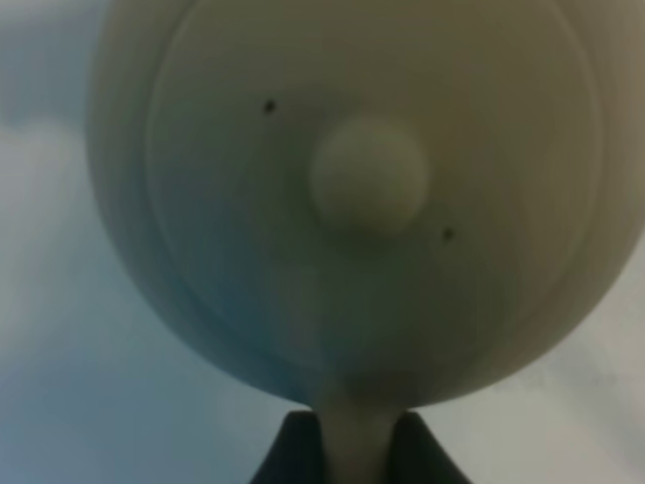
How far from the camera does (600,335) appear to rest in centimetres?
19.3

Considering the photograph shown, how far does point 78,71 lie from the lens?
19.4cm

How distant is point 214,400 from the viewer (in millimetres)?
216

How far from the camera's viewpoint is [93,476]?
9.03 inches

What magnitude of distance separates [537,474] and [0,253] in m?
0.171

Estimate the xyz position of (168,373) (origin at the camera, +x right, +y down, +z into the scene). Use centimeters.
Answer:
(-4.7, 4.0, 21.6)

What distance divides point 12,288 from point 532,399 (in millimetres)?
157

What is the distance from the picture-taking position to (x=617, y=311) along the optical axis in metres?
0.190

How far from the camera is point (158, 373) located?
0.217 meters

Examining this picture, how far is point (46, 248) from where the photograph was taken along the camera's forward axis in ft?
0.691

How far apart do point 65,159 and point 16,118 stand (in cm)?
1.7

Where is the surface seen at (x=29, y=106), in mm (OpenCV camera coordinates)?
(-81, -37, 199)

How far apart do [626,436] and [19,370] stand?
0.598 feet

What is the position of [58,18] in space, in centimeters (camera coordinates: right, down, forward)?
(-7.0, -5.9, 19.1)

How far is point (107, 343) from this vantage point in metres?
0.217

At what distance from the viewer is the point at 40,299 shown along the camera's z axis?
0.216 m

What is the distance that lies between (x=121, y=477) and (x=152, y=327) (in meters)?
0.054

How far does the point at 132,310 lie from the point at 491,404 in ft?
0.357
